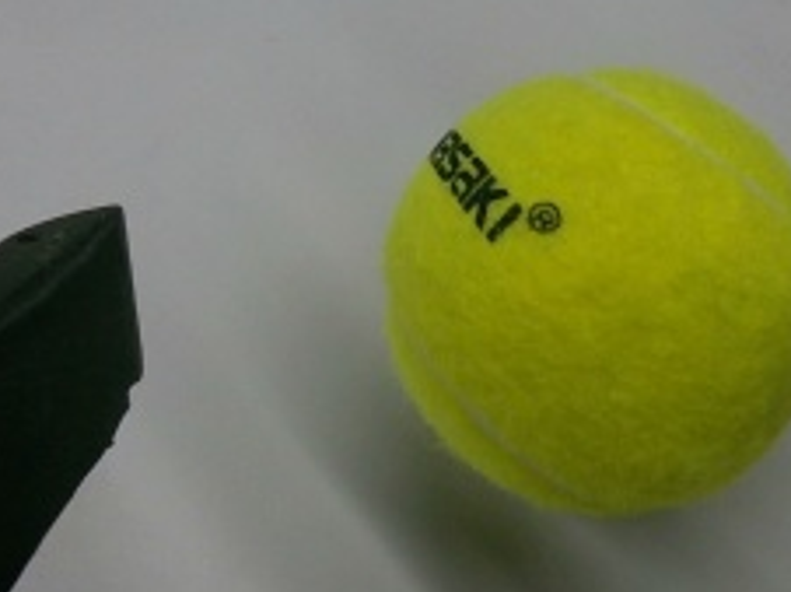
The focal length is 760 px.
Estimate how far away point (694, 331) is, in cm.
8.7
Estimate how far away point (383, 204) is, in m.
0.164
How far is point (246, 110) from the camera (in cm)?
17.8
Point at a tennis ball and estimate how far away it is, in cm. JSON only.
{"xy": [607, 264], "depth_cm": 8.8}
